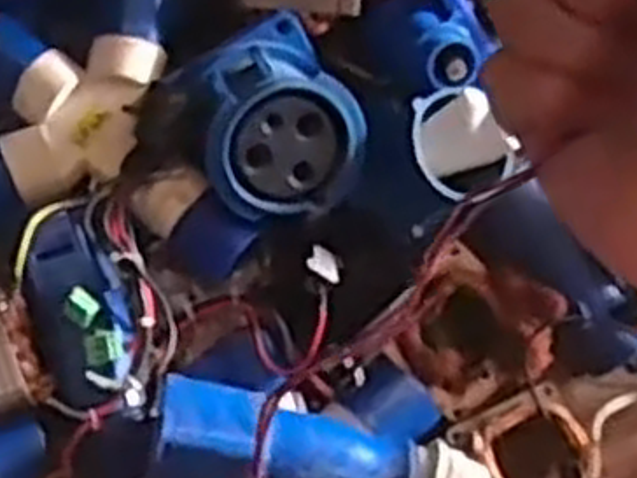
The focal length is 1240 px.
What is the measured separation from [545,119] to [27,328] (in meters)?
0.45

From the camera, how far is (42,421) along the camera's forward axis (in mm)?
709

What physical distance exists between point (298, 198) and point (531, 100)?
400mm

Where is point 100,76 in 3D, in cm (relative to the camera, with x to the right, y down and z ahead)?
(-13.9, -10.3, 77.5)

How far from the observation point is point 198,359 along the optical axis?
788 mm

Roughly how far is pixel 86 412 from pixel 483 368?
0.25 meters

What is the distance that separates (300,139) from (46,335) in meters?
0.19

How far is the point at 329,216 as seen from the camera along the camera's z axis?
0.76m

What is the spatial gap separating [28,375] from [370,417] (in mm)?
205

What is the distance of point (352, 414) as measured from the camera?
756mm

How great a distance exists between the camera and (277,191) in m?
0.74

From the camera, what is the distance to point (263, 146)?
0.73 m

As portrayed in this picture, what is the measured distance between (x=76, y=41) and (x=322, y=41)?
0.533 ft

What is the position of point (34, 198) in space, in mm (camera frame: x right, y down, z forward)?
(-179, -25, 766)

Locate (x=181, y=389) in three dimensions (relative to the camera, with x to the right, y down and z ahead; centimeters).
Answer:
(-7.6, 8.2, 68.1)

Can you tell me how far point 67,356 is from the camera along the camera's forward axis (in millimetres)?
721

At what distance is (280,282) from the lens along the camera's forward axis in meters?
0.75

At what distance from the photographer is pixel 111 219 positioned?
734 mm
